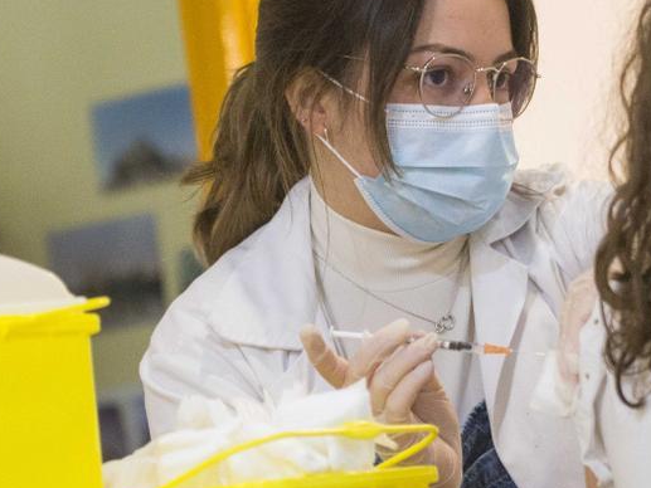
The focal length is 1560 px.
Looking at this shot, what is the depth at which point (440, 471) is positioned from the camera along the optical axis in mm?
1344

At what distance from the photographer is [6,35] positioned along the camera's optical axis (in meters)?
3.82

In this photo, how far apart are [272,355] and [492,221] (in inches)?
13.4

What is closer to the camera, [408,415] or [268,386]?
[408,415]

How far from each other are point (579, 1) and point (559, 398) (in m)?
2.02

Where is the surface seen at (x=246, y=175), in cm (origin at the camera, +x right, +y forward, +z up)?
(-10, 194, 8)

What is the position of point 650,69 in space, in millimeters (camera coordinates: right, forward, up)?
(249, 1183, 134)

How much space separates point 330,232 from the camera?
72.8 inches

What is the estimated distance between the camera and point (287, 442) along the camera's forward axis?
1009 mm

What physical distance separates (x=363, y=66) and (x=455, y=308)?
31 centimetres

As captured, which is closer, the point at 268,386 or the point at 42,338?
the point at 42,338

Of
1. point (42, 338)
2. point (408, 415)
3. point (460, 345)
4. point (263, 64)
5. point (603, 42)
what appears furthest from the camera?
point (603, 42)

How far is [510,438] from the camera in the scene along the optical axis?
67.1 inches

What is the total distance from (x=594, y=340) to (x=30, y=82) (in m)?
2.78

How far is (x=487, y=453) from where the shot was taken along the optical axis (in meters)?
1.71

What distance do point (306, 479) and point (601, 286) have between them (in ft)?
1.03

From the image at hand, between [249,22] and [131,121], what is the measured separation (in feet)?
3.38

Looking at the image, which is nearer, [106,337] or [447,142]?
[447,142]

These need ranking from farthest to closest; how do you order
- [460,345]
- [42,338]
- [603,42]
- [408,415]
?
1. [603,42]
2. [460,345]
3. [408,415]
4. [42,338]

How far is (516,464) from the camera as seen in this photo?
1686 mm

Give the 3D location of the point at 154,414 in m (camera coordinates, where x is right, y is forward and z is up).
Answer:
(-0.18, 1.67, -0.18)

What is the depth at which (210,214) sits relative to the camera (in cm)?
198

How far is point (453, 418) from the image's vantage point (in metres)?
1.38
